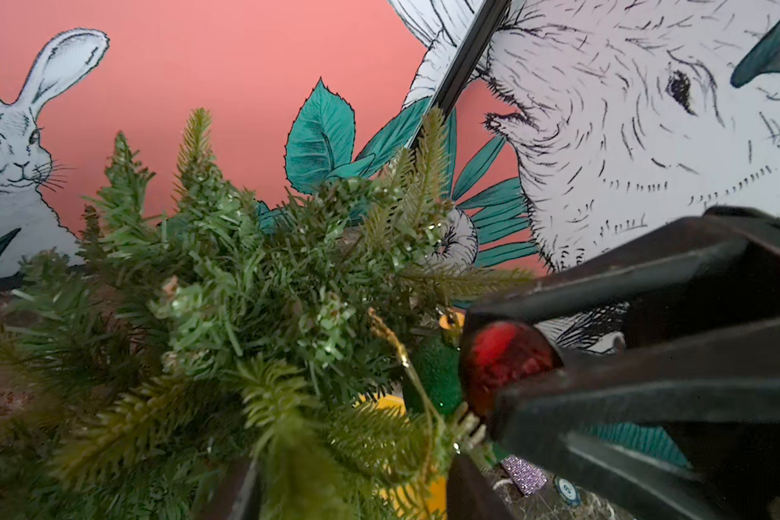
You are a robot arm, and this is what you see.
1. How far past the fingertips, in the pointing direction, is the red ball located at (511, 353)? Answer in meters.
Estimated 0.023 m.
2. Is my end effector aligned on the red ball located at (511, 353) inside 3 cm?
no
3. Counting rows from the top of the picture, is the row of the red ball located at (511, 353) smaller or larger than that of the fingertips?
The row number is smaller for the red ball located at (511, 353).
